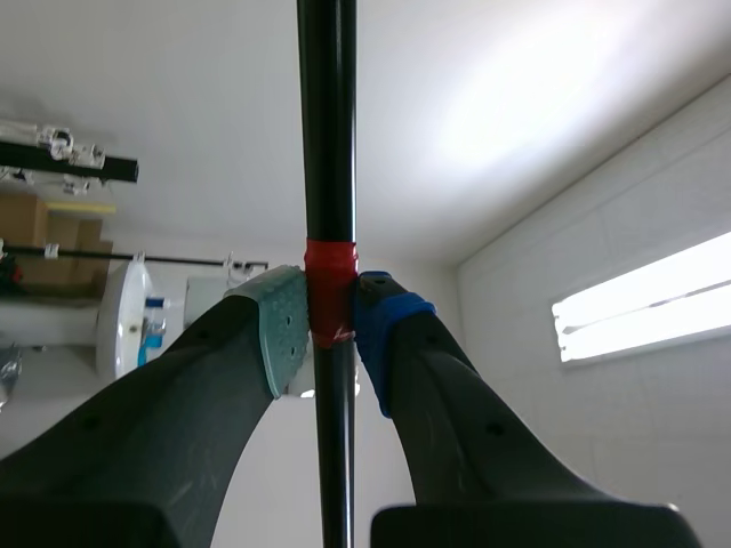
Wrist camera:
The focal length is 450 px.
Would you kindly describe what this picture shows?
A gripper with two dark fingers, one with a teal pad and one with a blue covering, holds a glossy black rod at a red band, with a light fixture and various items in the background.

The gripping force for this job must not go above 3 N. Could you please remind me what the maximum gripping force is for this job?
The maximum gripping force is 3 N.

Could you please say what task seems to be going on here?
The gripper seems to be grasping or holding a rod by its red-banded section.

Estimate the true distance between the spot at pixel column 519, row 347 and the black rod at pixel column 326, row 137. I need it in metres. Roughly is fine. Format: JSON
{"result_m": 2.4}

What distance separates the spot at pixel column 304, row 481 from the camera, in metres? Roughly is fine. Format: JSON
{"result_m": 2.2}

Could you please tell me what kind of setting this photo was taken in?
It appears to be an indoor room with pale walls and a bright light fixture.

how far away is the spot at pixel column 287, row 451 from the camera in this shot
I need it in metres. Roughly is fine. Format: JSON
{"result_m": 2.2}

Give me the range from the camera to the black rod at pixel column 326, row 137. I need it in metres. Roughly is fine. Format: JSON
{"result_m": 0.1}

